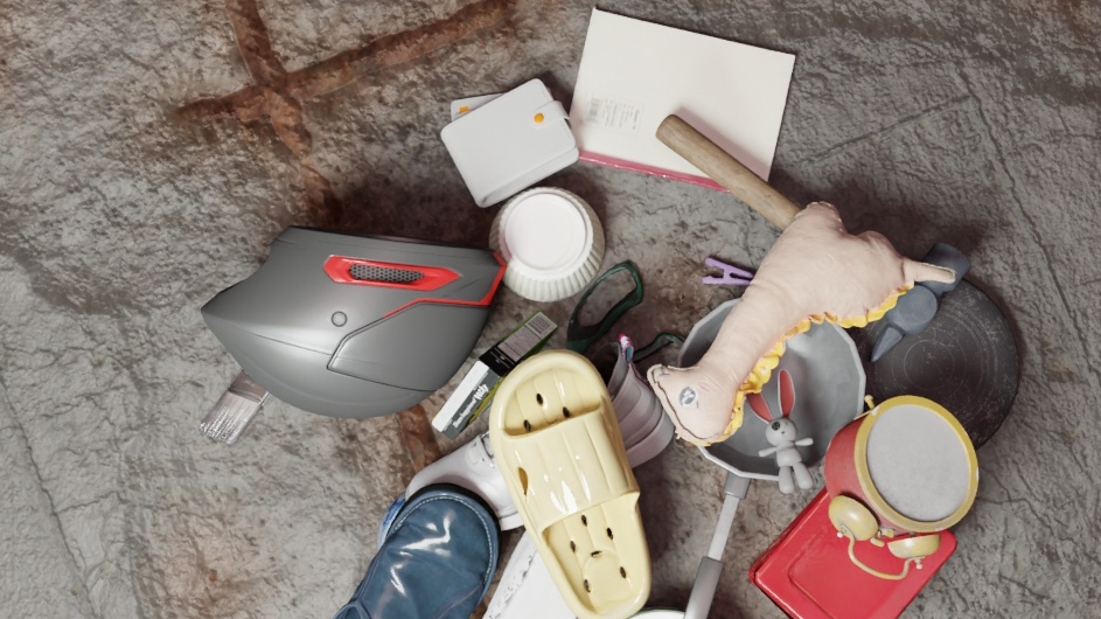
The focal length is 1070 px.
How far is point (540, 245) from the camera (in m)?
1.003
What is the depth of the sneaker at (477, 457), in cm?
98.5
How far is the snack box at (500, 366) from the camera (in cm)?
97.5
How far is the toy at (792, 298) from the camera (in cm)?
95.8
